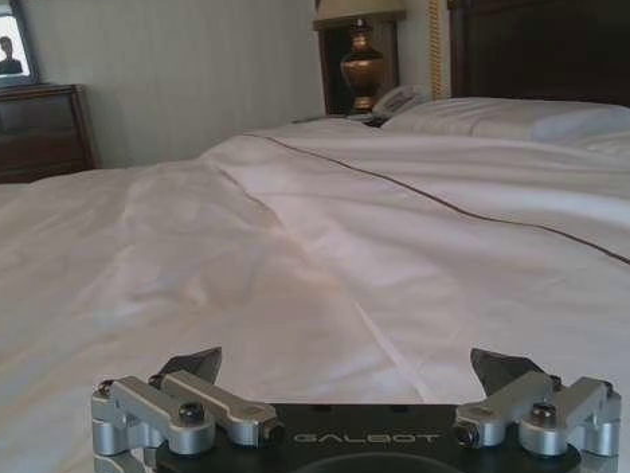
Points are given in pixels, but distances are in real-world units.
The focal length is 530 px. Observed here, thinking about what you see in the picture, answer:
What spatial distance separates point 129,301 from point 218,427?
0.540m

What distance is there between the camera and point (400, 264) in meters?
0.500

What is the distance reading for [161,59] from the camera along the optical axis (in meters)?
3.415

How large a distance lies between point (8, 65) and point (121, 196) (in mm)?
2570

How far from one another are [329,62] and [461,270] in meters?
3.384

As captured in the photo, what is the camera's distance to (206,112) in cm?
358.3

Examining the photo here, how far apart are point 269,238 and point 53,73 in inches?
118.69

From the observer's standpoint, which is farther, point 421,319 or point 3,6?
point 3,6

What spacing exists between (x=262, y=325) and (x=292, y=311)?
0.143 ft

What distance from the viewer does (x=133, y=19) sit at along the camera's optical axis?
3300 mm

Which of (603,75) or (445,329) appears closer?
(445,329)

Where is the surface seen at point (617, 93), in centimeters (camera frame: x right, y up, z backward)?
(81.7, 38.7, -140.1)

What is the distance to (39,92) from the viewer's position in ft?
9.217

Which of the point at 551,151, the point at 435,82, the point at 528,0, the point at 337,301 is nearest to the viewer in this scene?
the point at 337,301

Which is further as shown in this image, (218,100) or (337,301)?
(218,100)

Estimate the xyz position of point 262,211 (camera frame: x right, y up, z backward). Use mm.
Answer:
(-97, 46, -983)

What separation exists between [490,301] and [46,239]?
2.528 ft

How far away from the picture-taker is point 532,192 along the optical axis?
54.1cm

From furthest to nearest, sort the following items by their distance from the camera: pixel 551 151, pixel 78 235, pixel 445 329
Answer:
pixel 78 235
pixel 551 151
pixel 445 329

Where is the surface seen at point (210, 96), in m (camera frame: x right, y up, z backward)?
(-0.706, 0.948, -3.565)

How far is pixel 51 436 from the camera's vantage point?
0.414 m

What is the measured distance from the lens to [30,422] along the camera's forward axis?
1.411ft

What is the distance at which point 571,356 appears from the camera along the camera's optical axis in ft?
1.070
